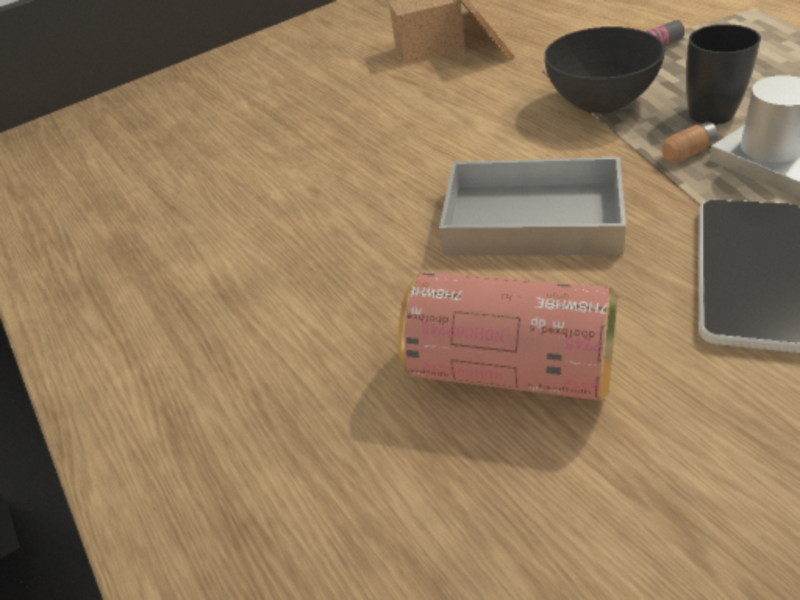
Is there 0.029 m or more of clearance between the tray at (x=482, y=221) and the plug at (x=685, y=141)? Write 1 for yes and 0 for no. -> 1
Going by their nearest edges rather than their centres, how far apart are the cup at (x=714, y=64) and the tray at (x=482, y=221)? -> 0.108 m.
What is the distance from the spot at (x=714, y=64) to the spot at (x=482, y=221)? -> 0.229 m.
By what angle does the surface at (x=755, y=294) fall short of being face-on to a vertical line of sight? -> 0°.
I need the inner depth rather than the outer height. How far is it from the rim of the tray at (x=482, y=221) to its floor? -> 0.024 m.
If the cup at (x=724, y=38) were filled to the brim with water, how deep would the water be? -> 0.065 m.
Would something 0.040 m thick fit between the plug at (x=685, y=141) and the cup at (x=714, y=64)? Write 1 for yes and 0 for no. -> 0
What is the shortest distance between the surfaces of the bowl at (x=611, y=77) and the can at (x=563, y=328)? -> 0.255 m.
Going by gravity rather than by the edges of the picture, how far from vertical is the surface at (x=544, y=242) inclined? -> 0°.
